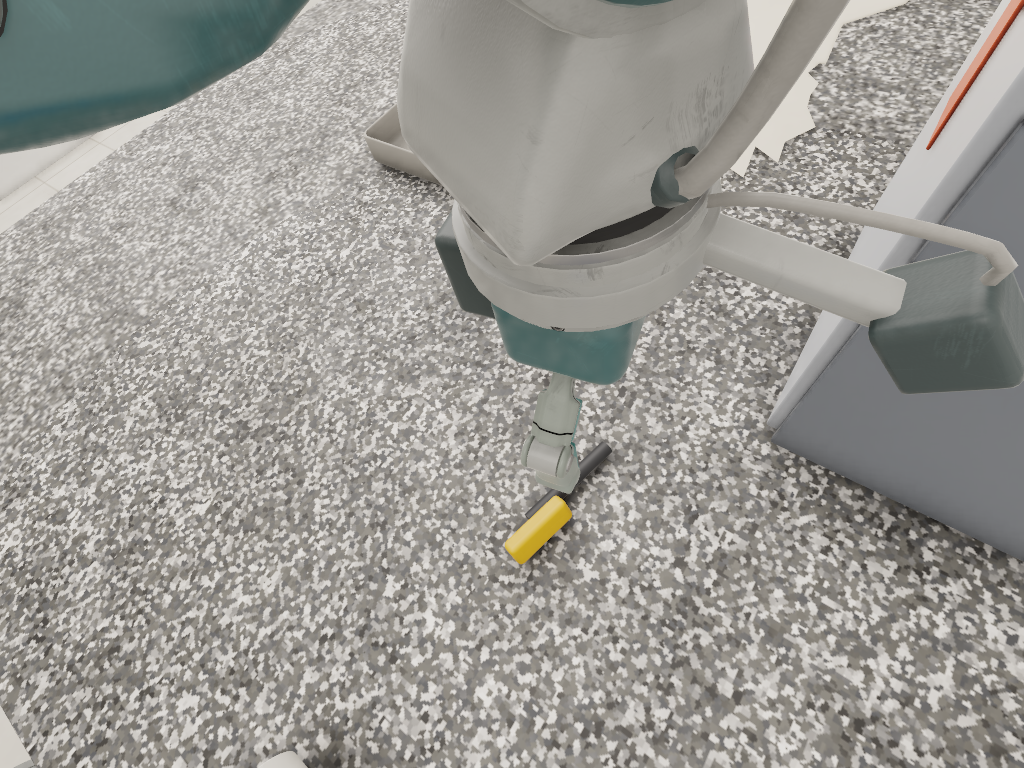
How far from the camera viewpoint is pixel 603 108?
0.244 ft

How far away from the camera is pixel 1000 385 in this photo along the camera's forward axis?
10.4 centimetres

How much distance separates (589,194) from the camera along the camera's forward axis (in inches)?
3.40

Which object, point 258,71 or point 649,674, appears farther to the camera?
point 258,71

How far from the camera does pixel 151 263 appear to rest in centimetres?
60.4

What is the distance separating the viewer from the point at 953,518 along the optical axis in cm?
32.1

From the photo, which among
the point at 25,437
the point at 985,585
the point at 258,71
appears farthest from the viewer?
the point at 258,71

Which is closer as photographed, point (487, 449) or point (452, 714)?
point (452, 714)

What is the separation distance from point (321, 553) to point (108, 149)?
2.799 metres

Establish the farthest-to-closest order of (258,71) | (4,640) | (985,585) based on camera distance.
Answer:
1. (258,71)
2. (4,640)
3. (985,585)

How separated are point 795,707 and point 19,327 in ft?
2.827

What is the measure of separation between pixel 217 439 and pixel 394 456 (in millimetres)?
181

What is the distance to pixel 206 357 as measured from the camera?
1.683 feet

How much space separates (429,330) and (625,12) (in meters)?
0.430

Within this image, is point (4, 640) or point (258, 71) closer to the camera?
point (4, 640)

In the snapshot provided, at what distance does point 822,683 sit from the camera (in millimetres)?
301

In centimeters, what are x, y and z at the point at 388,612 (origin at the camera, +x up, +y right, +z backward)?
(-17.0, -9.2, -36.1)

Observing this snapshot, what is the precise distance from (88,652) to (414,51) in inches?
19.90

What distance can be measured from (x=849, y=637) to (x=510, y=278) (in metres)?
0.346

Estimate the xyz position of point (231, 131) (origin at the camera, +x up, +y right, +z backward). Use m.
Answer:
(0.379, -0.421, -0.727)

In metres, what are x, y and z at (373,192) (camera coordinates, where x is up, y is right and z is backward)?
(0.239, -0.173, -0.604)

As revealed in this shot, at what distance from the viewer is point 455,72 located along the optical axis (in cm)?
8.9

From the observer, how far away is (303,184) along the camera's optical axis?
2.082 feet
